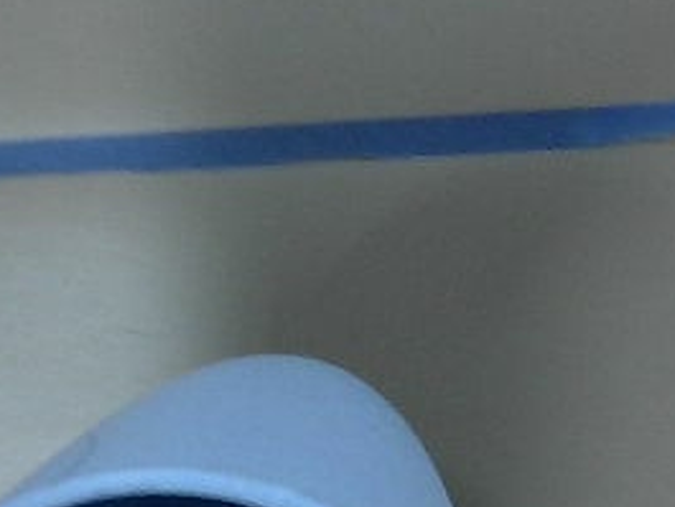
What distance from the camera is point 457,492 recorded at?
0.285m

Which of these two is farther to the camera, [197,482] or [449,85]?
[449,85]

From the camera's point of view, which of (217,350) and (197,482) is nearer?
(197,482)

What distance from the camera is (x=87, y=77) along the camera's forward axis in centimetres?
28.5

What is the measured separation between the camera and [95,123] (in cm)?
28.5

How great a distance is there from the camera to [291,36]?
0.281 m

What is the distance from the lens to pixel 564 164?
0.279 meters

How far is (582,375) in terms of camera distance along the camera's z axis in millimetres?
282

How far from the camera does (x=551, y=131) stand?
278mm

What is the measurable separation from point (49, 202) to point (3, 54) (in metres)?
0.036

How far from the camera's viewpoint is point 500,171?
28.0cm

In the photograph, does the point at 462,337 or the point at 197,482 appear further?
the point at 462,337

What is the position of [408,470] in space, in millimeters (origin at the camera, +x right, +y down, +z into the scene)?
(12, 37, 200)

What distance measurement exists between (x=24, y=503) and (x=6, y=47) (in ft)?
0.563

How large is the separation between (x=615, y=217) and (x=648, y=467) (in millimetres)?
61

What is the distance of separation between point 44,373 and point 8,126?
6.0 centimetres

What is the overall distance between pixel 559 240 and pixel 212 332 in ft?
0.283

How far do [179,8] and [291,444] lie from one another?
150 millimetres

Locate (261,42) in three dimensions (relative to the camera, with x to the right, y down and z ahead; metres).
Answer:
(-0.018, -0.050, 0.281)

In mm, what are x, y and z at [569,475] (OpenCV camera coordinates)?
(56, 54, 284)

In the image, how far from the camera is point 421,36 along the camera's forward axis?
0.279m
